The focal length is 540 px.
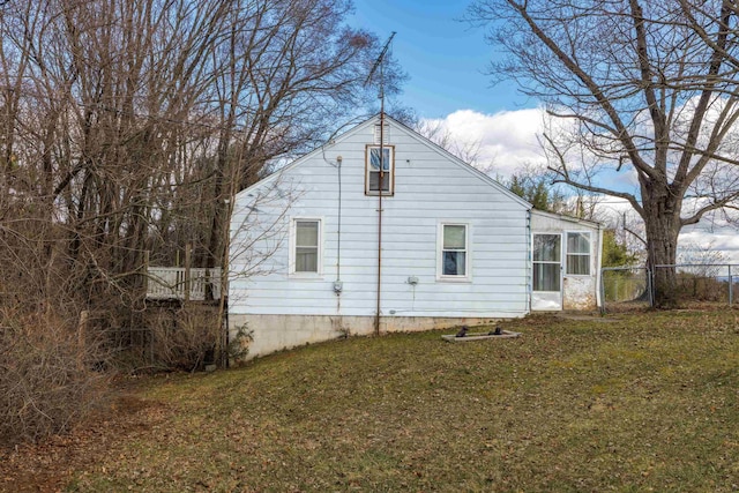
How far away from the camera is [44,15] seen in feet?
31.1

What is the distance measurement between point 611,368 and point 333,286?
656 centimetres

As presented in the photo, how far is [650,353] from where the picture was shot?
866 centimetres

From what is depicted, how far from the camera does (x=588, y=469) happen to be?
4934 mm

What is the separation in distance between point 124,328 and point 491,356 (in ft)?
30.3

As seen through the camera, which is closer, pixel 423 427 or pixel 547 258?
pixel 423 427

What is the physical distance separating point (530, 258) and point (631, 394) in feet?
19.7

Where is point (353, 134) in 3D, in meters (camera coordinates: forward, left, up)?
(12.95, 0.38, 2.71)

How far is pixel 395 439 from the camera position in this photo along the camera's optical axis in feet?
20.3

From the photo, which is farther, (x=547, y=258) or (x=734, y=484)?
(x=547, y=258)

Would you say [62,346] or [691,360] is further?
[691,360]

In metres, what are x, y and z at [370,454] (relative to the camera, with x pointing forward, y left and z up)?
(5.74, -0.01, -2.22)

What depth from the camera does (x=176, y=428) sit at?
7223 mm

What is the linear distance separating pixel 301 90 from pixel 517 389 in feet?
48.1

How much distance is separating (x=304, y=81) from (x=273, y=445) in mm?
15477

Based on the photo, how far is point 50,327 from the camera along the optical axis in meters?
6.59

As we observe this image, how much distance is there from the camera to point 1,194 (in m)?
6.69

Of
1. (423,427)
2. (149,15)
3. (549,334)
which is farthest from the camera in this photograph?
(149,15)

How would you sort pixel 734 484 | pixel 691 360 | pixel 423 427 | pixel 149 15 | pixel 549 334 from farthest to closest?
pixel 149 15 > pixel 549 334 > pixel 691 360 > pixel 423 427 > pixel 734 484

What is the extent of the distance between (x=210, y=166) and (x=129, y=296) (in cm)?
652

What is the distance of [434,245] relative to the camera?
1284cm

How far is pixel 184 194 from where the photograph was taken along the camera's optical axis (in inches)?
521

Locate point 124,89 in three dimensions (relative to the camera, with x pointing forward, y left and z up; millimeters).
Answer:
(9969, 4563, 2920)
